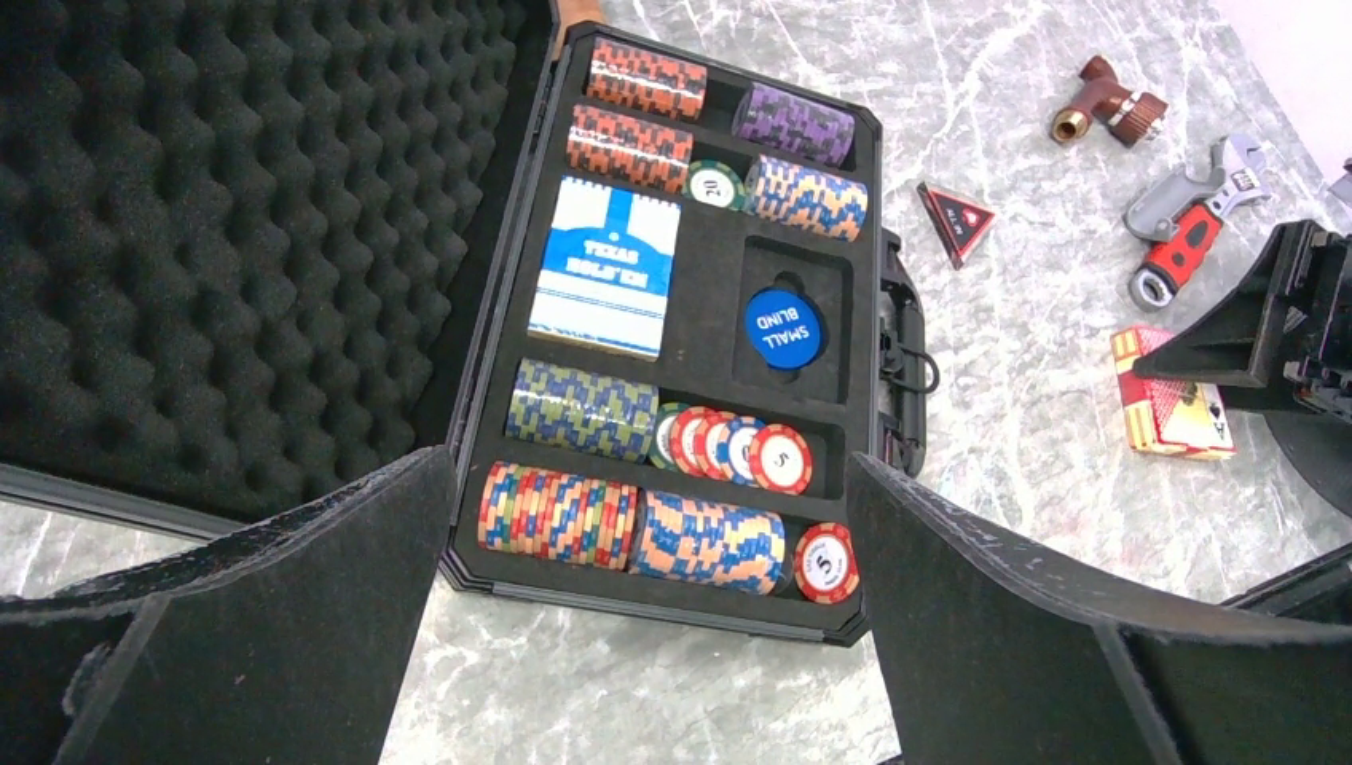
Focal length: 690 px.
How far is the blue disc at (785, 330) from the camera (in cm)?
40.3
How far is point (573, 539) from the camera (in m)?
0.300
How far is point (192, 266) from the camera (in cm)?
22.3
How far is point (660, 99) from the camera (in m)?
0.394
